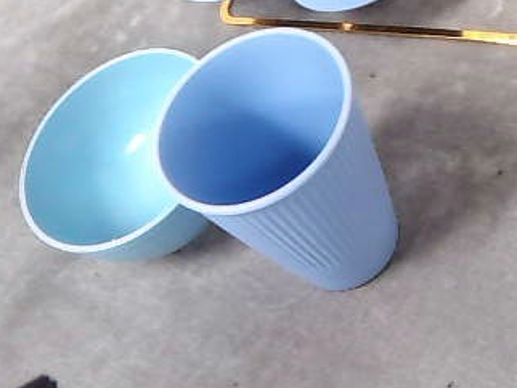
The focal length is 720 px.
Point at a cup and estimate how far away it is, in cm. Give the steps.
Pixel: (264, 149)
Edges: (228, 42), (307, 279)
Apparent span = √((307 - 228)² + (279 - 42)²) = 250 px
Actual span ≈ 10.4 cm
Depth = focal length × actual span / apparent span = 720 × 10.4 / 250 = 30.0 cm
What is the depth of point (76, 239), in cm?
36.7
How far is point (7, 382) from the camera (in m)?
0.398
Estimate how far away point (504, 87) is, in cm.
35.9
